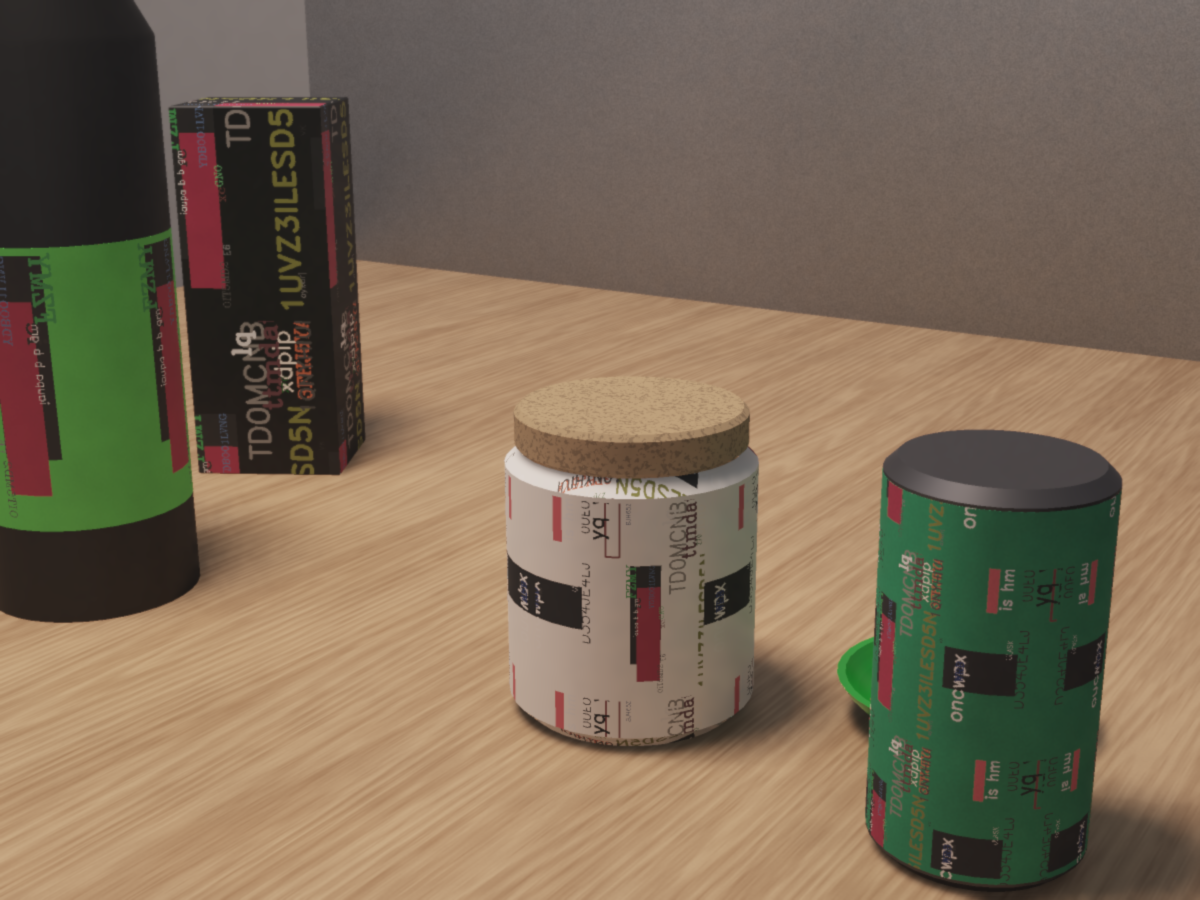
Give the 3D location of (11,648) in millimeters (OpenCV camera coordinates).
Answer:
(-233, 79, 613)

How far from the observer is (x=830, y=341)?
3.713 feet

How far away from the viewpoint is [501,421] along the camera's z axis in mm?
929

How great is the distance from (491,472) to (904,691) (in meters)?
0.422

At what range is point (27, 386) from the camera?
609 millimetres

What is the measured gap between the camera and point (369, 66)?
1.410 m

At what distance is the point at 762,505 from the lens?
2.550 feet

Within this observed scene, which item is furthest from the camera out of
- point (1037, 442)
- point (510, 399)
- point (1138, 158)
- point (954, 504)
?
point (1138, 158)

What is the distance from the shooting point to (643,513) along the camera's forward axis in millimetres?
502

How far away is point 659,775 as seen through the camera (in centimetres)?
51.3

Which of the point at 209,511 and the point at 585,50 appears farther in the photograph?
the point at 585,50

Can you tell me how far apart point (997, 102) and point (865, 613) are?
0.581 metres

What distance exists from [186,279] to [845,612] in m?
0.386

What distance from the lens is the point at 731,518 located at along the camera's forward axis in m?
0.518

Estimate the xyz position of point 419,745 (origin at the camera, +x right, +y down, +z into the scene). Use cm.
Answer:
(-6.2, 10.2, 53.4)

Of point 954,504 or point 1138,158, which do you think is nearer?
point 954,504

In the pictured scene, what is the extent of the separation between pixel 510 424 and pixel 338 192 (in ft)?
0.598
